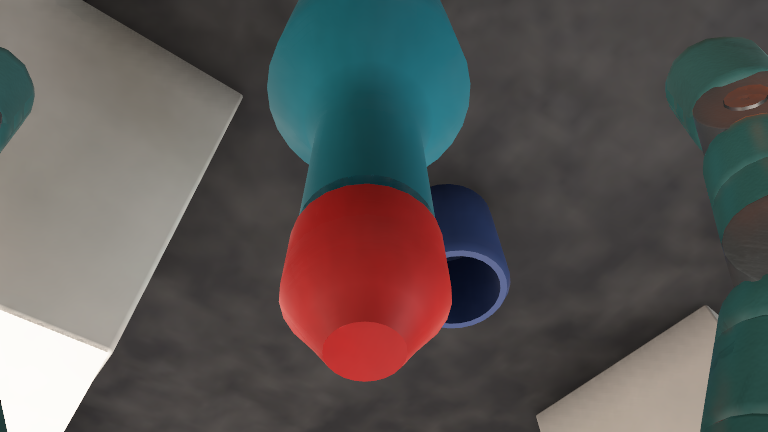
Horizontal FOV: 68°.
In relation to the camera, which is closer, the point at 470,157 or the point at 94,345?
the point at 94,345

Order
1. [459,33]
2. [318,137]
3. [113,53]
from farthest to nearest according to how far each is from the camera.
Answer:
[459,33] → [113,53] → [318,137]

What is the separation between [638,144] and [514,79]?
0.320ft

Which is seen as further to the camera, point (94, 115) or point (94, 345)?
point (94, 115)

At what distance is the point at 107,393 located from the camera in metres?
0.50

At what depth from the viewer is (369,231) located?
0.11 meters

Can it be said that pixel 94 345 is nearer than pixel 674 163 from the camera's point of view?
Yes

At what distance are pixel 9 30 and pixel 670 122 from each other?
1.207 ft

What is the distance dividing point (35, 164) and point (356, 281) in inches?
6.40

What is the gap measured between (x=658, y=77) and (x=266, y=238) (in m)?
0.28

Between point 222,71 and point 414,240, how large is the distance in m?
0.27

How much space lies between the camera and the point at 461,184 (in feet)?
1.27

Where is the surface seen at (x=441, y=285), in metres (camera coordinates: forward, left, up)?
(0.114, -0.011, -0.014)

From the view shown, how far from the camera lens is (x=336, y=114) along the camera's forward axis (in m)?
0.16

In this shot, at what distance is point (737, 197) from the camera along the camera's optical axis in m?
0.08

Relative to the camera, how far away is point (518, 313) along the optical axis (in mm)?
452

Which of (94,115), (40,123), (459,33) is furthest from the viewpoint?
(459,33)

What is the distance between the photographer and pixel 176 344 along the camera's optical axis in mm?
465

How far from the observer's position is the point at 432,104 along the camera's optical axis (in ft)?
0.62

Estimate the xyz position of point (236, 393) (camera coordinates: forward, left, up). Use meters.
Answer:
(0.499, 0.130, -0.156)

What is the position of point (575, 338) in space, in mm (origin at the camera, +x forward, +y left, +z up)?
(469, -158, -101)

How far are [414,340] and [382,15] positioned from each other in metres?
0.12

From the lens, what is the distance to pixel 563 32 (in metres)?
0.33
